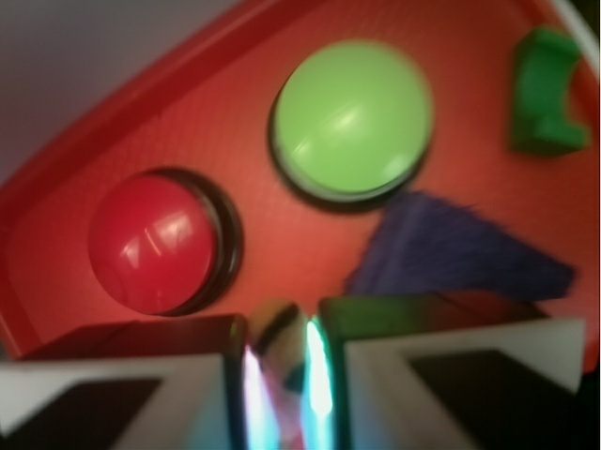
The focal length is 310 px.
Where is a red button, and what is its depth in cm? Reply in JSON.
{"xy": [153, 241], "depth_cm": 14.9}
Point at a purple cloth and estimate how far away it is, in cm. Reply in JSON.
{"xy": [430, 246], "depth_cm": 15.1}
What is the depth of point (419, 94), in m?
0.131
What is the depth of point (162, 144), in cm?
18.4
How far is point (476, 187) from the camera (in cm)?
16.2
